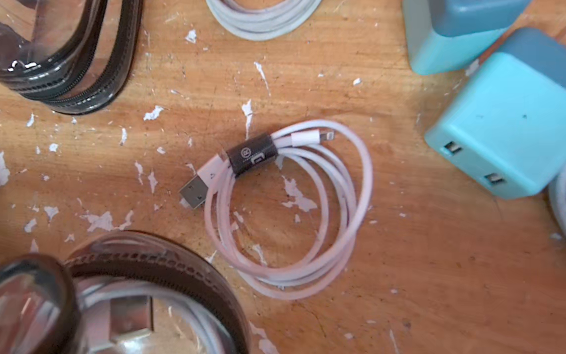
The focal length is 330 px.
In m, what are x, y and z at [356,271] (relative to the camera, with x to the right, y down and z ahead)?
(0.031, 0.040, 0.155)

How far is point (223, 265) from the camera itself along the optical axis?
0.521 ft

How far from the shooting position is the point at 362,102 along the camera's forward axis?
168 millimetres

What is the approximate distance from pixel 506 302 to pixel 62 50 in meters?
0.21

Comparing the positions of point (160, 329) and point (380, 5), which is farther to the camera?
point (380, 5)

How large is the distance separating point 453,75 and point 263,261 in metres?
0.12

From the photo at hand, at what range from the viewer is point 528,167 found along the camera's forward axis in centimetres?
13.4

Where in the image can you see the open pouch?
(164, 258)

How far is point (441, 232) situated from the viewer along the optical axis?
6.14 inches

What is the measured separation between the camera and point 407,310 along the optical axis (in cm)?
15.1

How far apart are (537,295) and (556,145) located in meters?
0.06

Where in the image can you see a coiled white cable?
(122,315)

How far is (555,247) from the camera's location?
0.15 meters

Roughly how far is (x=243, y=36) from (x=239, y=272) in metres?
0.11

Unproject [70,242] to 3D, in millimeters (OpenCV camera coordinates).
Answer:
(-118, 33, 166)

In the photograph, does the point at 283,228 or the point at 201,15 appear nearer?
the point at 283,228

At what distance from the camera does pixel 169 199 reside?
0.17 m

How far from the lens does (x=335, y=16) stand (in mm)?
177
